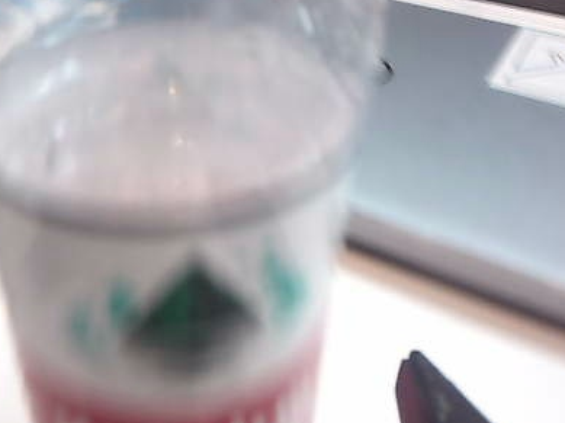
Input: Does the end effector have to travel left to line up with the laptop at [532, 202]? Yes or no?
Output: no
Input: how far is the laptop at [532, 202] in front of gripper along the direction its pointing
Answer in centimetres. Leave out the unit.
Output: 13.8
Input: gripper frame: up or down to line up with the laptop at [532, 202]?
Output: down
